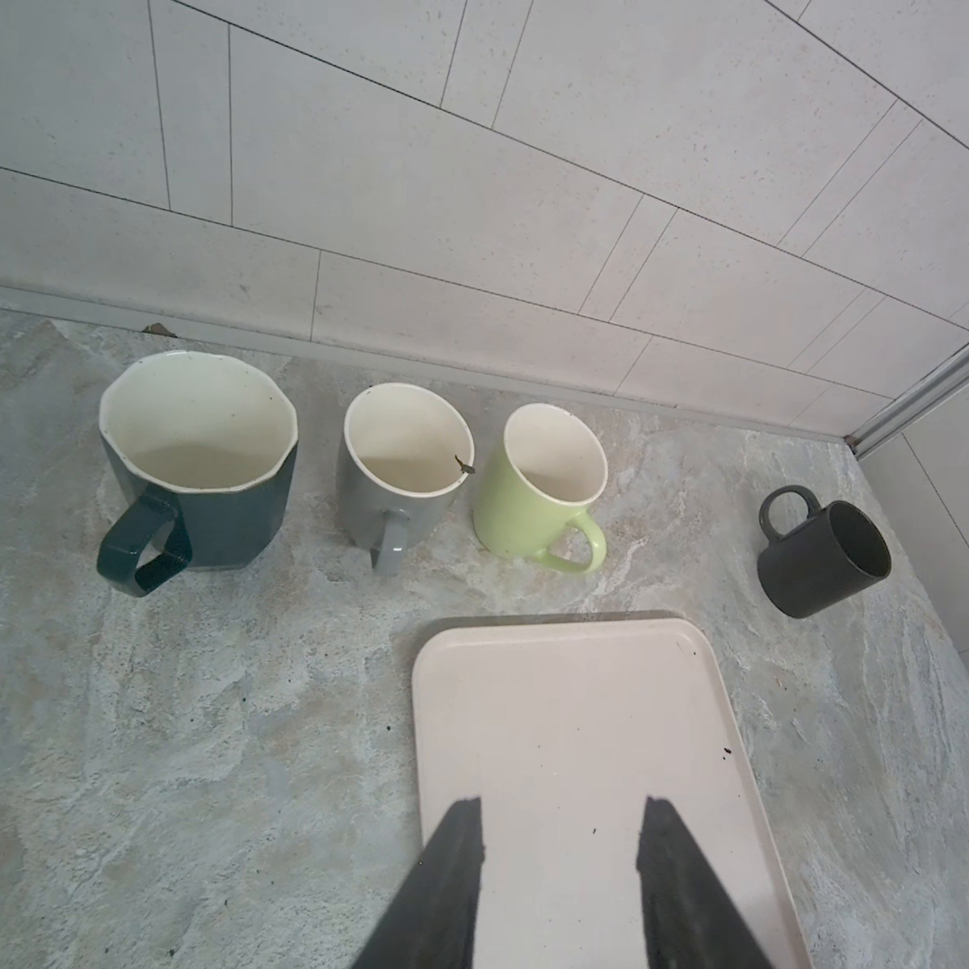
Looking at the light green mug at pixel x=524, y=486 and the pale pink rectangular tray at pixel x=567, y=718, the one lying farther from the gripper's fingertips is the pale pink rectangular tray.
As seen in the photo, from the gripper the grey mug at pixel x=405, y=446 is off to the left.
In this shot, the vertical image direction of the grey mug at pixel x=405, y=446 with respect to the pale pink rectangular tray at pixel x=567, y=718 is up.
